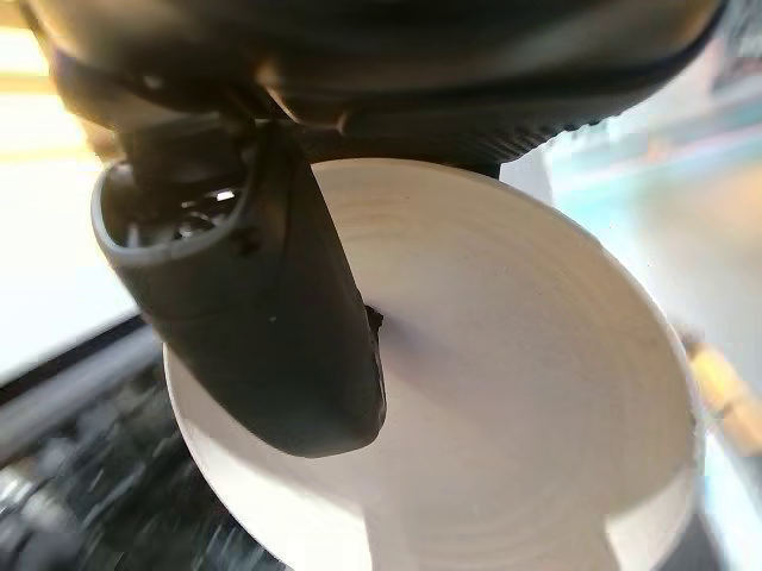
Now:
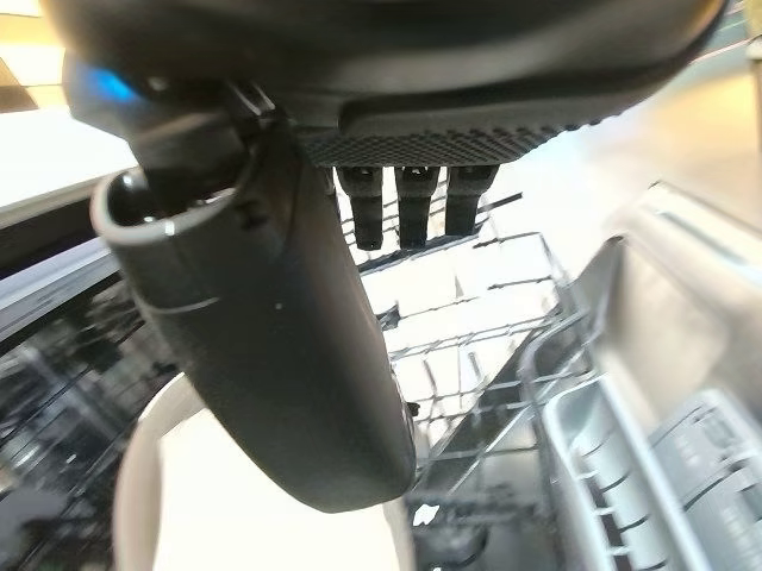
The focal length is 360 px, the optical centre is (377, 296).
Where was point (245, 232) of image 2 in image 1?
on the gripper
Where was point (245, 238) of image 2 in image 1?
on the gripper
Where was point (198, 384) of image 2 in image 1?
on the gripper
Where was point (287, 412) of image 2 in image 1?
on the gripper
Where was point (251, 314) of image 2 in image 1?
on the gripper
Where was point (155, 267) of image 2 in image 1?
on the gripper
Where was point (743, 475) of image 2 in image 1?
out of view
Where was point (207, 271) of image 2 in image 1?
on the gripper
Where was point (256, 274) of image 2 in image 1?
on the gripper
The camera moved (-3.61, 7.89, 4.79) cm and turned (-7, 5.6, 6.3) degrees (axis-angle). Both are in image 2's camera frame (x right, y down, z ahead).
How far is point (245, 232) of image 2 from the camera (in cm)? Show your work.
Same point in image 1: it moves with the camera, so can't triangulate
Depth ≈ 4.8 cm
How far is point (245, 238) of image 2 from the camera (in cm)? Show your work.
Same point in image 1: it moves with the camera, so can't triangulate
Depth ≈ 4.8 cm
